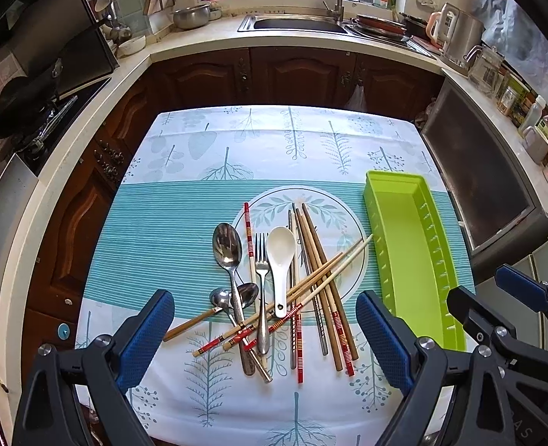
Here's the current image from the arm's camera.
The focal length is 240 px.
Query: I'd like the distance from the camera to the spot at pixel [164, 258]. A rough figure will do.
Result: 320mm.
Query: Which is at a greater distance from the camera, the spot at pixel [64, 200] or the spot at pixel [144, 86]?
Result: The spot at pixel [144, 86].
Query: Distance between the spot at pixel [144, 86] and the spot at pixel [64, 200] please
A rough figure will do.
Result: 500mm.
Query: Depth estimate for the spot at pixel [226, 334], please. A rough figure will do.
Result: 259mm.
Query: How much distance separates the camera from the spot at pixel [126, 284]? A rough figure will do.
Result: 297mm.
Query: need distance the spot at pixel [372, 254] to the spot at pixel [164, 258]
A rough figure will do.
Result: 309mm.
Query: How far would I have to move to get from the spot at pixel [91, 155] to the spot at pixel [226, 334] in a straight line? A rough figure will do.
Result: 503mm.
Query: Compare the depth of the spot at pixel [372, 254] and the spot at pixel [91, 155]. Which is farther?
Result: The spot at pixel [91, 155].
